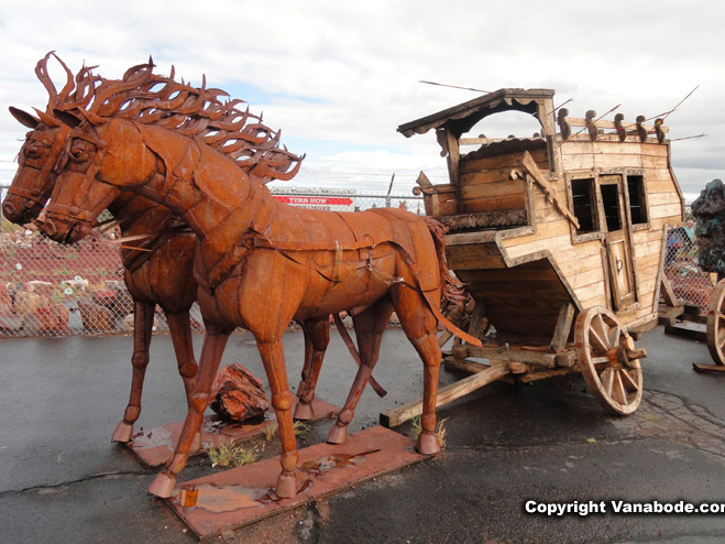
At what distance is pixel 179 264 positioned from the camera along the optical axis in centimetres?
388

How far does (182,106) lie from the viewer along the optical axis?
3162 mm

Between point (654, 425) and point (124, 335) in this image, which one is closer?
point (654, 425)

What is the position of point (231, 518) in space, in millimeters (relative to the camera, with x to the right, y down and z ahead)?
(-752, 1414, 3093)

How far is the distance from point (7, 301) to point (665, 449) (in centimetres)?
926

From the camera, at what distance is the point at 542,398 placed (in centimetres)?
558

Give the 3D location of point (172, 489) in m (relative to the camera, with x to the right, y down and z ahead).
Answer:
(-1.19, 1.36, 3.36)

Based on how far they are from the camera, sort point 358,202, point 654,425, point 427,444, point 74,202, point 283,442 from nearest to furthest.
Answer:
point 74,202, point 283,442, point 427,444, point 654,425, point 358,202

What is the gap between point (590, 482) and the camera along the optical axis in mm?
3731

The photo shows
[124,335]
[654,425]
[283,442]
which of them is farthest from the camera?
[124,335]

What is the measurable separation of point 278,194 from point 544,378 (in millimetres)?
6760

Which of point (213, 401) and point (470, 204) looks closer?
point (213, 401)

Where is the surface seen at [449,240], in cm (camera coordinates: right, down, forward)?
(73, -26, 453)

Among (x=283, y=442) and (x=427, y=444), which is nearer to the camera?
(x=283, y=442)

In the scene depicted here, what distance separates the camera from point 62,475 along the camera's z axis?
3.78 metres

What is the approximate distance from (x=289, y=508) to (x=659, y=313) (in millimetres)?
5302

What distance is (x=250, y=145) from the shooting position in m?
3.45

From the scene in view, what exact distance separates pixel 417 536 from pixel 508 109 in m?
3.89

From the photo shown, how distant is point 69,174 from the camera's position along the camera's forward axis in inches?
106

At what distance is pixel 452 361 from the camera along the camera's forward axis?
6322 millimetres

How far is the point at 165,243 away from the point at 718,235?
8103 millimetres

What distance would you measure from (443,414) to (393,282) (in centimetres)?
181

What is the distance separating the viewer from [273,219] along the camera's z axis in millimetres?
3296
